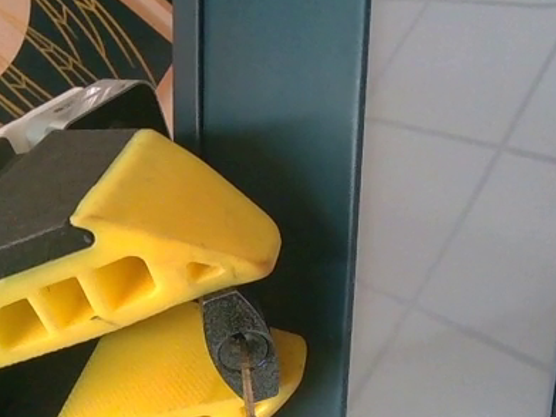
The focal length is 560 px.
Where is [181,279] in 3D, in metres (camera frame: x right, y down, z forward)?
(-0.018, 0.013, 0.102)

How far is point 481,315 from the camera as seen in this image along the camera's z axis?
0.162 m

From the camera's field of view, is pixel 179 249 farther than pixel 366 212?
No

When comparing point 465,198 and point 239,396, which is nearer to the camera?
point 239,396

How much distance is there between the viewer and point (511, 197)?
0.535 ft

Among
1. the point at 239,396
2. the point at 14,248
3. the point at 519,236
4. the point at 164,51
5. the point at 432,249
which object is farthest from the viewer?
the point at 164,51

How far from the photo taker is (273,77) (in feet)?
0.452

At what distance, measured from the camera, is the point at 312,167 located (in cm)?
13.0

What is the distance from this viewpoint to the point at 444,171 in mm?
142

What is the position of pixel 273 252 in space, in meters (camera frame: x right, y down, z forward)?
(-0.001, 0.009, 0.112)

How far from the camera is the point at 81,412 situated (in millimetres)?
123

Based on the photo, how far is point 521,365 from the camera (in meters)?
0.181

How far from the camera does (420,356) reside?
5.75 inches

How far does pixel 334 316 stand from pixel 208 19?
0.283 feet

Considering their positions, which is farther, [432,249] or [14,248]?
[432,249]

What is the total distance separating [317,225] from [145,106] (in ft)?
0.308

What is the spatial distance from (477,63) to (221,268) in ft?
0.281

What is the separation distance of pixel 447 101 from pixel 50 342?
0.343 feet

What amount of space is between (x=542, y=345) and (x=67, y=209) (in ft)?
0.528

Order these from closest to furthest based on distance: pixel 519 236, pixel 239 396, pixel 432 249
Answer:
pixel 239 396, pixel 432 249, pixel 519 236

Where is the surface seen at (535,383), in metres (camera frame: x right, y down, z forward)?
(0.087, 0.059, 0.190)

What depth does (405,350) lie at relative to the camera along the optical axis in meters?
0.142
